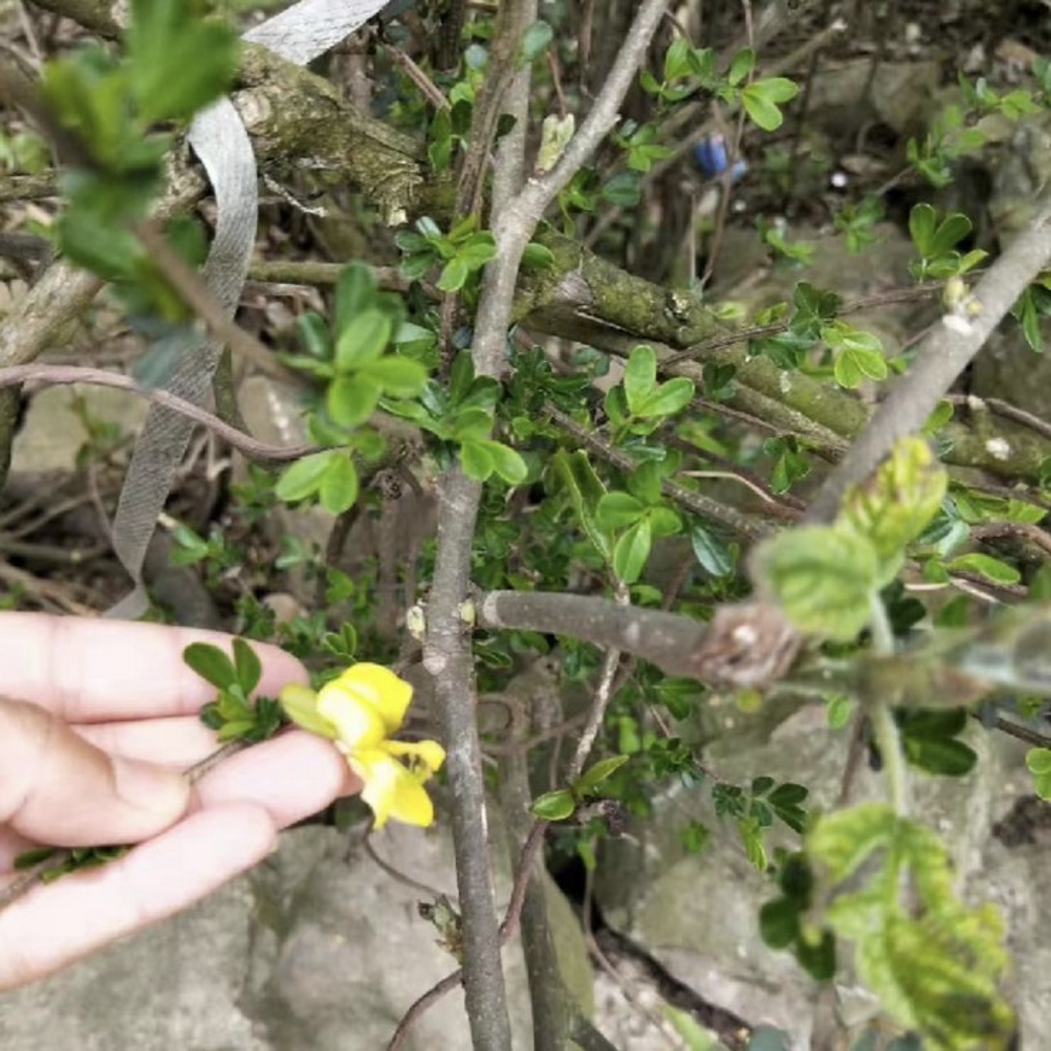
(1) Work out how long the yellow flower is. (in centimetres)
Solution: 4
(2) The green leaf at pixel column 896, row 502 or the yellow flower, farther from camera?
Solution: yellow flower
